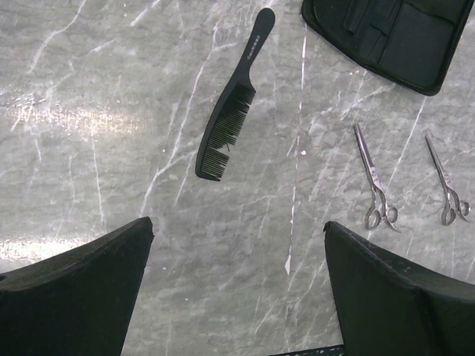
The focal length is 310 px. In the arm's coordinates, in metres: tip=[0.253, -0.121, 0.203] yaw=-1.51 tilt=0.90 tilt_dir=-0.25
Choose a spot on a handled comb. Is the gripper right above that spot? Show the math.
Handled comb: at (231, 129)
Where the gripper would land: (180, 199)
Offset right in the picture ≈ 0.055 m
Offset up in the picture ≈ 0.077 m
Picture right, in the arm's axes = (cos(yaw), sin(yaw)) = (cos(-1.51), sin(-1.51)) = (0.061, -0.998)
Picture up, in the arm's axes = (-sin(yaw), cos(yaw)) = (0.998, 0.061)
Move = offset right × picture right + offset up × picture up = 0.055 × (0.061, -0.998) + 0.077 × (0.998, 0.061) = (0.080, -0.050) m
Target = tip + move = (0.253, -0.121) + (0.080, -0.050) = (0.333, -0.171) m
Distance to move = √(0.080² + (-0.050)²) = 0.094 m
Lined up (within 0.02 m)? 0.094 ≥ 0.02, so no
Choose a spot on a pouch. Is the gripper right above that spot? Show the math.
Pouch: at (391, 35)
Where the gripper would land: (180, 199)
Offset right in the picture ≈ 0.264 m
Offset up in the picture ≈ 0.208 m
Picture right, in the arm's axes = (cos(yaw), sin(yaw)) = (cos(-1.51), sin(-1.51)) = (0.061, -0.998)
Picture up, in the arm's axes = (-sin(yaw), cos(yaw)) = (0.998, 0.061)
Move = offset right × picture right + offset up × picture up = 0.264 × (0.061, -0.998) + 0.208 × (0.998, 0.061) = (0.224, -0.251) m
Target = tip + move = (0.253, -0.121) + (0.224, -0.251) = (0.477, -0.372) m
Distance to move = √(0.224² + (-0.251)²) = 0.336 m
Lined up (within 0.02 m)? 0.336 ≥ 0.02, so no
